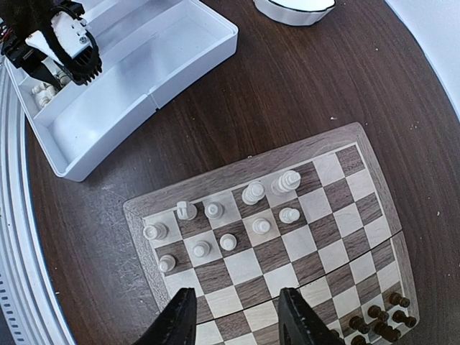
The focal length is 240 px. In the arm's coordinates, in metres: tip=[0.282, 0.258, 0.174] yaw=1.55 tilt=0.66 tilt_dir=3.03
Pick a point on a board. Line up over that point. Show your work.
Board: at (248, 267)
Going straight down, the gripper lands at: (227, 261)
Offset right in the image ≈ 0.020 m
Offset up in the image ≈ -0.007 m
Image right, in the arm's axes = (cos(yaw), sin(yaw)) = (cos(1.55), sin(1.55)) = (0.021, 1.000)
Image up, in the arm's axes = (-sin(yaw), cos(yaw)) = (-1.000, 0.021)
Move = offset right · image right + offset up · image up = 0.020 · (0.021, 1.000) + (-0.007) · (-1.000, 0.021) = (0.007, 0.020) m
Goal = tip + move = (0.282, 0.258) + (0.007, 0.020) = (0.289, 0.278) m
Length of the move = √(0.007² + 0.020²) = 0.021 m
Lined up before moving (within 0.02 m)? 0.021 ≥ 0.02, so no
